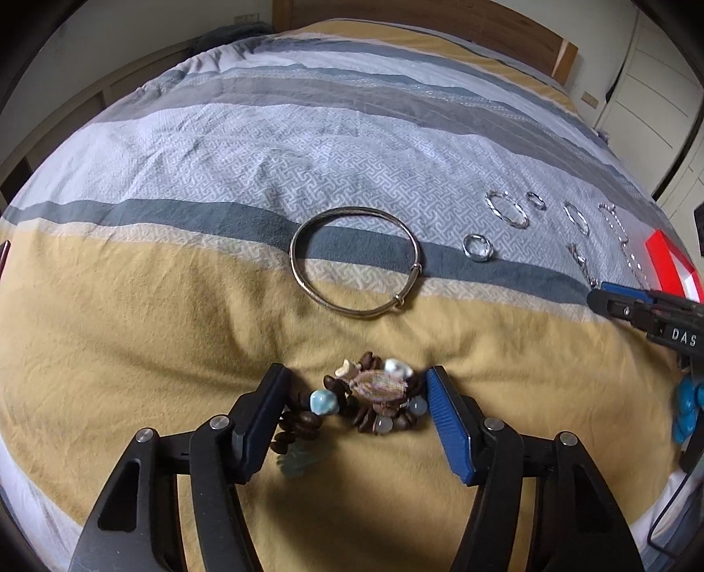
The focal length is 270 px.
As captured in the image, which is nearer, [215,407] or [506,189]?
[215,407]

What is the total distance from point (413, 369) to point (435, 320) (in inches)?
1.06

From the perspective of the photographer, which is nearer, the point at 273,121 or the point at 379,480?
the point at 379,480

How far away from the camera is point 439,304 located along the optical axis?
128 mm

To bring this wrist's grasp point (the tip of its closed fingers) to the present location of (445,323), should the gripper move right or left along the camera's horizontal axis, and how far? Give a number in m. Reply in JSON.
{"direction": "right", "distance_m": 0.041}

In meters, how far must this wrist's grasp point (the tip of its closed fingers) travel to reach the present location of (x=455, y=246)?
0.089

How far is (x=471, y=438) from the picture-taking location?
65 mm

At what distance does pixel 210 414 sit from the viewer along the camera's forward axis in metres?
0.086

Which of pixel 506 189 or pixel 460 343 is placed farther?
pixel 506 189

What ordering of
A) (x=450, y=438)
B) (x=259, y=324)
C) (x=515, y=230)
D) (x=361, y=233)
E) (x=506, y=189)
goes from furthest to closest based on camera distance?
(x=506, y=189) → (x=515, y=230) → (x=361, y=233) → (x=259, y=324) → (x=450, y=438)

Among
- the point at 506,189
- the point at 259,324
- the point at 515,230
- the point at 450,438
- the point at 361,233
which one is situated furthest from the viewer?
the point at 506,189

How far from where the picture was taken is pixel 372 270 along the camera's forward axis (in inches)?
5.24

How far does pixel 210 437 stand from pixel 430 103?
16.20 inches

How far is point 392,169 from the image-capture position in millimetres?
179

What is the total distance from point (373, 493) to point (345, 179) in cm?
17.4

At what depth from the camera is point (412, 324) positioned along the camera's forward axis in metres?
0.121

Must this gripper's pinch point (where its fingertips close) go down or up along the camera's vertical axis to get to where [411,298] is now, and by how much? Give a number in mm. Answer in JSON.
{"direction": "up", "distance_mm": 35}

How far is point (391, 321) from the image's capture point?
0.121m

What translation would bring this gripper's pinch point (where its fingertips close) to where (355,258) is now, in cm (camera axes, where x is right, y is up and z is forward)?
(-0.1, 5.6, 0.5)

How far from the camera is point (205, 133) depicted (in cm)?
18.2

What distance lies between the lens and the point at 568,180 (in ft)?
0.780

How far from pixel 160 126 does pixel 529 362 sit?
1.241 ft

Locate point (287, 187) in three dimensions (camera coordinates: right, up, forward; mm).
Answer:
(-43, 70, 154)

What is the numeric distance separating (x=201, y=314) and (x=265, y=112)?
228mm

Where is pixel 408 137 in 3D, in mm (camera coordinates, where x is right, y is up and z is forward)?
(47, 150, 216)

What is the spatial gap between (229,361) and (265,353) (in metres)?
0.016

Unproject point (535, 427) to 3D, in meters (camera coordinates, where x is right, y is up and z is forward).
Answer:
(0.084, -0.061, 0.098)
